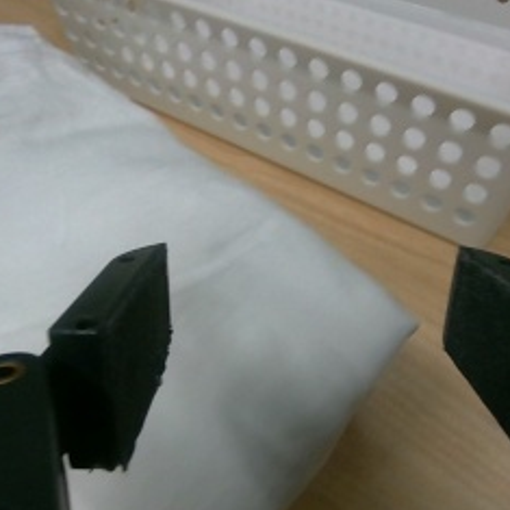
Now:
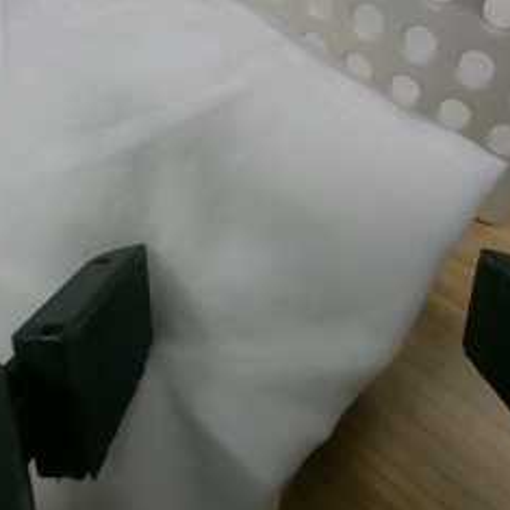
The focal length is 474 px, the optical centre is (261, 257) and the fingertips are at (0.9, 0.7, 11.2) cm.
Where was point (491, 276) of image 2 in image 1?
[467, 272]
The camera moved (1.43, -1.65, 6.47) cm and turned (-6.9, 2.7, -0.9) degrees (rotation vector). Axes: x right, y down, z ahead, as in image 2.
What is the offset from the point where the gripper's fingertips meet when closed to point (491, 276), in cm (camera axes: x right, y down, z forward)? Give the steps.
In image 1: (467, 272)
Lens distortion: small
Without the rotation = (467, 272) rotated by (6.9, -2.7, 0.9) degrees = (442, 218)
Parallax in y = 218 - 276 = -58 px
Pixels from centre = 218 - 257 = -39 px
Depth = (focal length * move down - pixels from centre * move ahead) / parallax = (474 * (-1.65) - (-39) * 6.47) / (-58) = (-782.1 - (-252.33)) / (-58) = -529.77 / (-58) = 9.1 cm
Right of the camera = (x - centre x) * depth / focal length = (491 - 261) * 9.1 / 474 = 4.4 cm
Down from the camera = (y - centre y) * depth / focal length = (276 - 257) * 9.1 / 474 = 0.4 cm
From the fingertips = (right, down, depth) - fingertips = (4.4, 0.4, 9.1) - (0.9, 0.7, 11.2) = (3.5, -0.3, -2.1) cm
Would closing now pinch that exact spot? maybe
